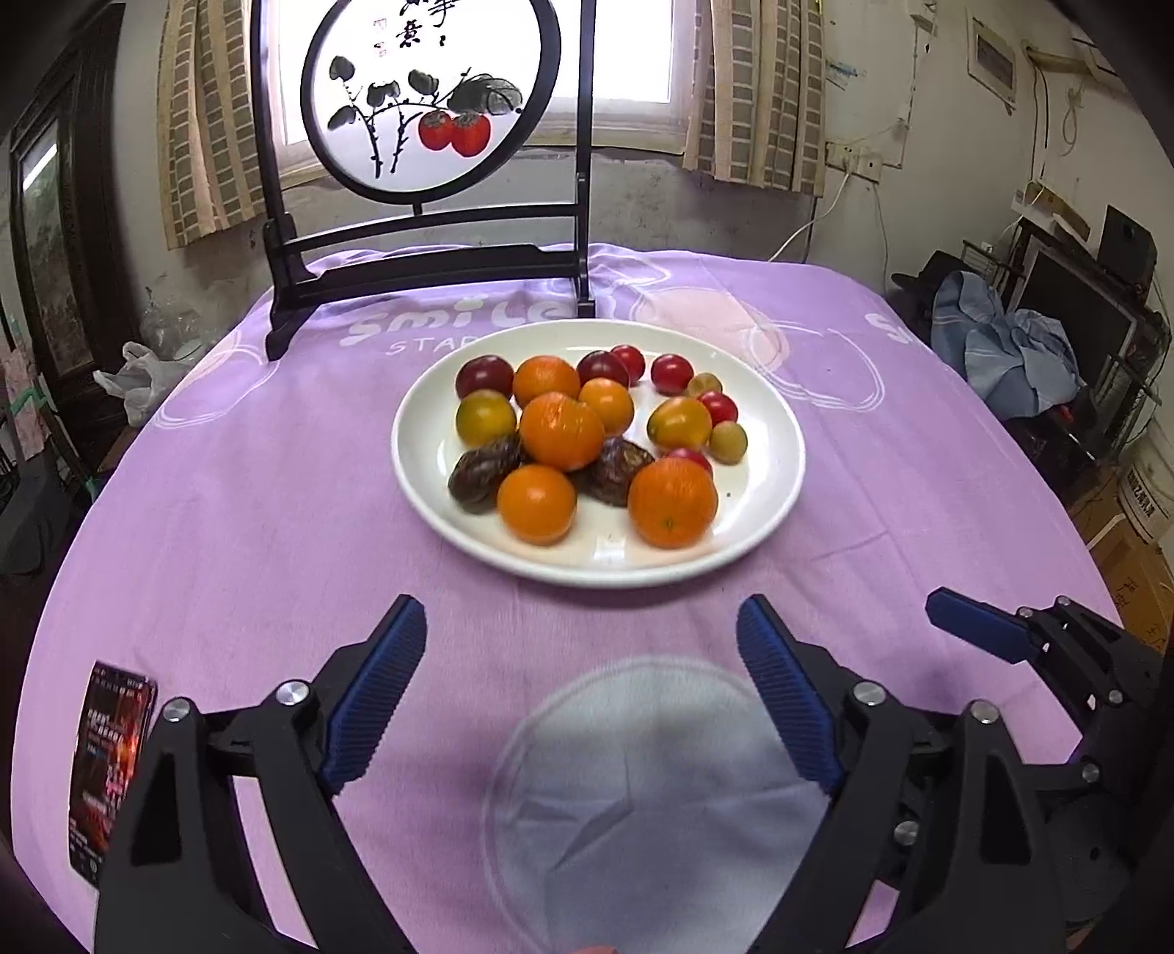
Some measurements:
**Question:** Based on the image, is the orange near (670,494) less than 7.4cm across?
(a) Yes
(b) No
**Answer:** (a) Yes

**Question:** If the orange near (670,494) had to go to where the white plate near (601,551) is, what would the move be in the camera's left/right, up/down and forward/back directions?
(a) 3.1cm right; 2.9cm down; 2.1cm forward
(b) 3.1cm left; 2.9cm up; 2.1cm forward
(c) 3.1cm left; 2.9cm down; 2.1cm forward
(d) 3.1cm right; 2.9cm up; 2.1cm forward
**Answer:** (c) 3.1cm left; 2.9cm down; 2.1cm forward

